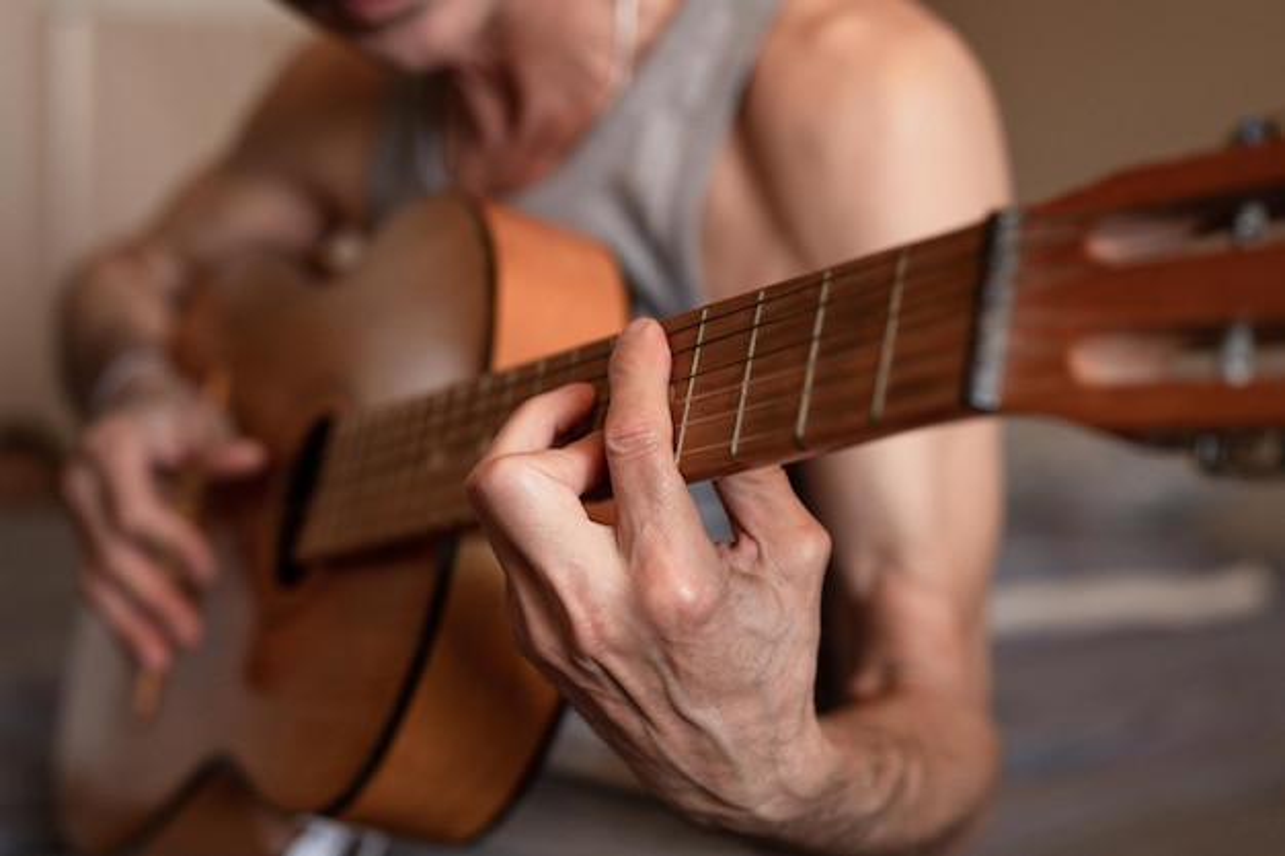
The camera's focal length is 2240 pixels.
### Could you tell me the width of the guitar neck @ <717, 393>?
approx. 0.05 m

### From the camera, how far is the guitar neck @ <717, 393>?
approx. 0.76 m

